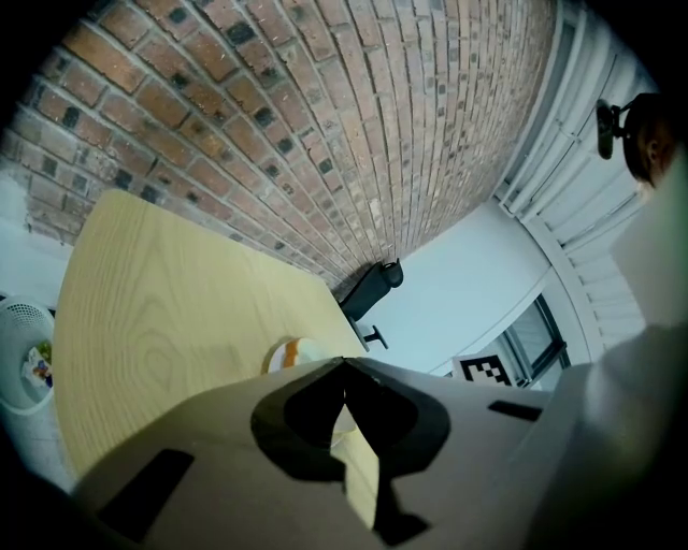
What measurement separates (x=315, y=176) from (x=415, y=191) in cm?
55.7

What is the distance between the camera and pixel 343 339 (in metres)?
0.44

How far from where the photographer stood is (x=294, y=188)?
43.6 cm

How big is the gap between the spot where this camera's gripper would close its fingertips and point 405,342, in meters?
1.54

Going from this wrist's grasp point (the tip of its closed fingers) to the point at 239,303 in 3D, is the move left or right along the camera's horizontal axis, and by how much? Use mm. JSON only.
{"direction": "left", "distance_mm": 153}

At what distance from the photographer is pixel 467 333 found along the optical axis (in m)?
1.25

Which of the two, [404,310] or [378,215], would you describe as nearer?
[378,215]

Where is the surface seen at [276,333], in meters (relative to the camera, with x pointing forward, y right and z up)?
(0.232, -0.103, -0.090)

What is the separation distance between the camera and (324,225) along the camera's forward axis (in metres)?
0.64

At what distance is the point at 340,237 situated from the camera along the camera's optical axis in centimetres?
76.9

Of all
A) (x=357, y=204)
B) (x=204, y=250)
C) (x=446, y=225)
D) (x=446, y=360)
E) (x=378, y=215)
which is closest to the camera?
(x=204, y=250)

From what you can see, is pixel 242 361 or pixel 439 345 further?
pixel 439 345

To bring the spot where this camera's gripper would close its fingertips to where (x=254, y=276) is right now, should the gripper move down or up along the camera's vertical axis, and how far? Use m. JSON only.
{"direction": "up", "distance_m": 0.052}

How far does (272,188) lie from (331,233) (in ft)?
1.13

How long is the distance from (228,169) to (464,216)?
80.92 inches

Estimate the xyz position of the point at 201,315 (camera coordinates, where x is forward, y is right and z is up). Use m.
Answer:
(0.141, -0.154, -0.043)

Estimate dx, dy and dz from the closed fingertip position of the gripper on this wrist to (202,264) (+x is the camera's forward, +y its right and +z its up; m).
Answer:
(0.067, -0.197, 0.068)

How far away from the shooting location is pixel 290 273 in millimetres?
416

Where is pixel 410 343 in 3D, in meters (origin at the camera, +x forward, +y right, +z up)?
(1.398, 0.628, -0.639)

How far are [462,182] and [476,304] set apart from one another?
1.11m

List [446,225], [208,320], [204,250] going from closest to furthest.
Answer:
[208,320] → [204,250] → [446,225]

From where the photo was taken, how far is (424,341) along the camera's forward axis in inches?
53.68

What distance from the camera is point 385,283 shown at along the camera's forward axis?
4.417ft

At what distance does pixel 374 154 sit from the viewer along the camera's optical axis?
454 mm

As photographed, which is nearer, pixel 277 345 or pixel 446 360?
pixel 277 345

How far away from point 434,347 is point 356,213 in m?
1.39

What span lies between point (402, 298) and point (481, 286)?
0.81 metres
